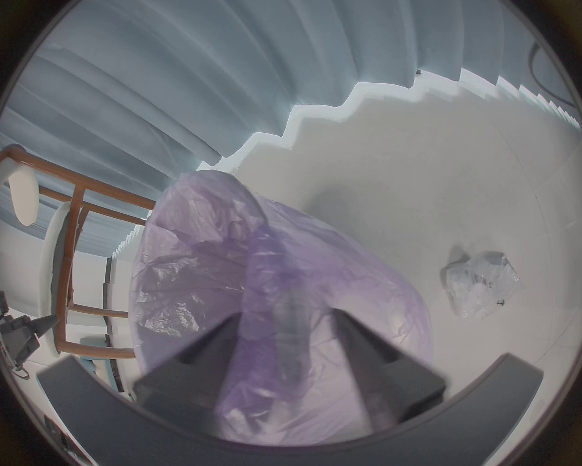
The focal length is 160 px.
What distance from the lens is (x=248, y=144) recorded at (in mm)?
482

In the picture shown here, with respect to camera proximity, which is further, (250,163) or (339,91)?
(250,163)

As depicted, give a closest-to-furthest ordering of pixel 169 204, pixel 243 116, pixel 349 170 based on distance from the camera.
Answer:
pixel 169 204 < pixel 349 170 < pixel 243 116

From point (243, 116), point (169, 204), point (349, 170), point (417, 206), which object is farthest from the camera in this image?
point (243, 116)

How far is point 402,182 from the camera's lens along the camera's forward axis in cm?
25.8

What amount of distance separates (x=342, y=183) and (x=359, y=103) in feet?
0.914

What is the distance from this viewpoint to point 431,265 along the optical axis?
0.205 m

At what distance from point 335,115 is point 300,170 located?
20.7 cm

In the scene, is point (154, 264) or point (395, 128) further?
point (395, 128)

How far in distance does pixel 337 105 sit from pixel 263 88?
197 mm

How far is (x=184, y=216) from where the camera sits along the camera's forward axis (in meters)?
0.133

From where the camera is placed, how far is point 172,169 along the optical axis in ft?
1.614

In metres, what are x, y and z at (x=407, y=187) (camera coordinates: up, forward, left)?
(0.086, 0.252, -0.222)

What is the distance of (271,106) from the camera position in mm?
326

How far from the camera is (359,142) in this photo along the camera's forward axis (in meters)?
0.321

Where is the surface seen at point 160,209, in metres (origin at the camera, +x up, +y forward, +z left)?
(0.024, 0.127, 0.129)

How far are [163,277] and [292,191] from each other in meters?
0.306

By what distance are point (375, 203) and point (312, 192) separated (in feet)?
0.447

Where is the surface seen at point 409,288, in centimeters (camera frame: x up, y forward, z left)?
(-9.1, 21.3, -19.6)

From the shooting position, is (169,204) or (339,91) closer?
(169,204)

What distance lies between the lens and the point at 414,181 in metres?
0.247

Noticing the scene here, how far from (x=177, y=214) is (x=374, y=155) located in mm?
368

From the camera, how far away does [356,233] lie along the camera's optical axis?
10.93 inches
